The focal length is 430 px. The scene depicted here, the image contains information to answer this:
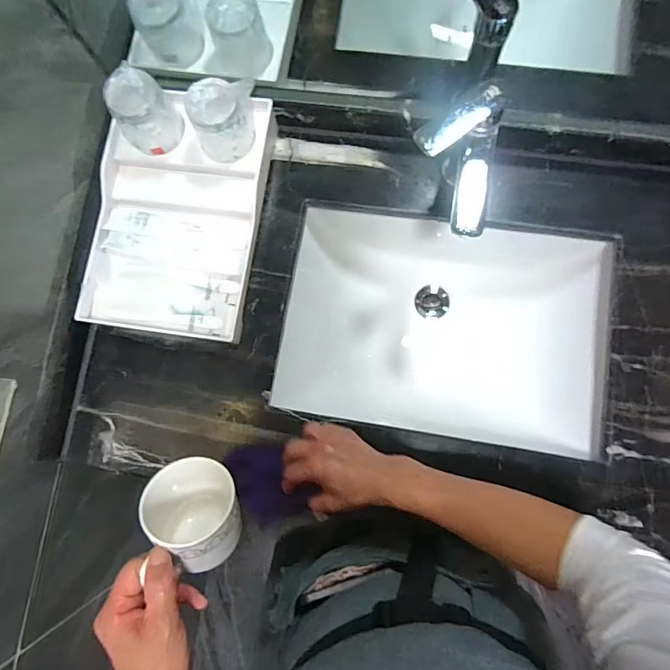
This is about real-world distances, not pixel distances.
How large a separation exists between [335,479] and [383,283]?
36.4cm

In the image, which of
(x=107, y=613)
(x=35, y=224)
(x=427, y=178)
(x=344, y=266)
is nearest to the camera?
(x=107, y=613)

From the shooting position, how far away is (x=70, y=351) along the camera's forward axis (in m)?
0.571

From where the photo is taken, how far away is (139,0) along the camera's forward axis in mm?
533

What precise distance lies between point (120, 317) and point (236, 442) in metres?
0.233

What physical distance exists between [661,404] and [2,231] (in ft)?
2.641

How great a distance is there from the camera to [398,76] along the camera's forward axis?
2.090ft

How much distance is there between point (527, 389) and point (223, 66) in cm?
65.9

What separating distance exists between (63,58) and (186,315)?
0.341 meters

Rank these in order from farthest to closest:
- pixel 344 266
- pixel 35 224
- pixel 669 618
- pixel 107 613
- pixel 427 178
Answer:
pixel 344 266 > pixel 427 178 > pixel 35 224 > pixel 107 613 > pixel 669 618

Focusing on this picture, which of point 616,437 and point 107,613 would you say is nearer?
point 107,613

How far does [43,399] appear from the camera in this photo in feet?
1.795

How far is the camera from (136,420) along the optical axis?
1.912ft

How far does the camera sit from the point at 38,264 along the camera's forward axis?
1.744 feet

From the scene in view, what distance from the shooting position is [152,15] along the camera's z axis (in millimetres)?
542

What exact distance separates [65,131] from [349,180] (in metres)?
0.372

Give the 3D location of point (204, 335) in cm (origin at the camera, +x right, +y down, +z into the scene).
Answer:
(-17.7, 0.1, 58.0)

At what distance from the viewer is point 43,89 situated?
0.502 m

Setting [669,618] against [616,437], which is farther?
[616,437]

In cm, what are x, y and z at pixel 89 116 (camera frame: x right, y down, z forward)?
(-33.3, -29.6, 58.2)

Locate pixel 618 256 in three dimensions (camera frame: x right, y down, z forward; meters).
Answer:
(0.382, -0.105, 0.578)

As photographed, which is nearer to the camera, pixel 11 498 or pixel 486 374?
pixel 11 498

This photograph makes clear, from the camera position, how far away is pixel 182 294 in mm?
584
